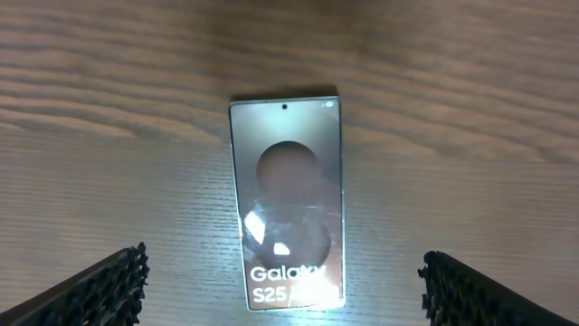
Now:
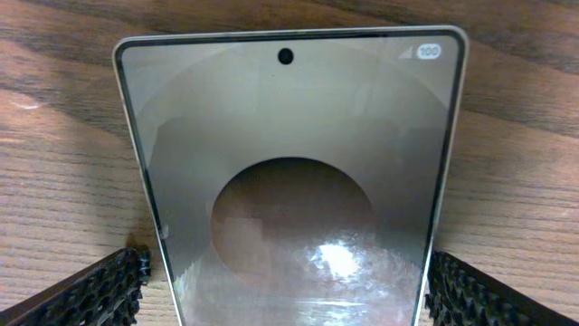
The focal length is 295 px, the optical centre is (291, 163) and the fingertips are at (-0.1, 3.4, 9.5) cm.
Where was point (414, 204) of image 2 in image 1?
[332, 157]
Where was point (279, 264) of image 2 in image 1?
[284, 188]
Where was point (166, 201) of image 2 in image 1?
[239, 161]
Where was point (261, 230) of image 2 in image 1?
[276, 172]
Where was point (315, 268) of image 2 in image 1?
[299, 190]
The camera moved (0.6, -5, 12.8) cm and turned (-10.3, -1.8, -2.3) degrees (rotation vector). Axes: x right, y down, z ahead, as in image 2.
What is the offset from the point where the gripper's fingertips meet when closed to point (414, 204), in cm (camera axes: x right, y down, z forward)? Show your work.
In image 1: (332, 157)
Lens distortion: small
With the camera's turn undone = (332, 157) rotated by (10.3, 1.8, 2.3) degrees = (344, 105)
Disparity in y = 105 - 204 = -99 px
Pixels from centre = 105 - 163 = -58 px
Depth = (focal length · move down - pixels from centre · move ahead) / disparity = (295 · (-5) - (-58) · 12.8) / (-99) = (-1475 - (-742.4)) / (-99) = -732.6 / (-99) = 7.4 cm
Right of the camera = (x - centre x) · depth / focal length = (414 - 291) · 7.4 / 295 = 3.1 cm
Down from the camera = (y - centre y) · depth / focal length = (204 - 163) · 7.4 / 295 = 1.0 cm
From the fingertips = (right, down, depth) - fingertips = (3.1, 1.0, 7.4) - (-0.1, 3.4, 9.5) = (3.2, -2.4, -2.1) cm
Is that point where the fingertips would close? no
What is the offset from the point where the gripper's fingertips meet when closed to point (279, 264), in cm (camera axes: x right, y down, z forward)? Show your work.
In image 1: (284, 188)
Lens distortion: small
With the camera's turn undone = (284, 188) rotated by (10.3, 1.8, 2.3) degrees = (293, 135)
Disparity in y = 135 - 264 = -129 px
Pixels from centre = 135 - 163 = -28 px
Depth = (focal length · move down - pixels from centre · move ahead) / disparity = (295 · (-5) - (-28) · 12.8) / (-129) = (-1475 - (-358.4)) / (-129) = -1116.6 / (-129) = 8.7 cm
Right of the camera = (x - centre x) · depth / focal length = (279 - 291) · 8.7 / 295 = -0.4 cm
Down from the camera = (y - centre y) · depth / focal length = (264 - 163) · 8.7 / 295 = 3.0 cm
From the fingertips = (right, down, depth) - fingertips = (-0.4, 3.0, 8.7) - (-0.1, 3.4, 9.5) = (-0.3, -0.4, -0.8) cm
Is that point where the fingertips would close? yes
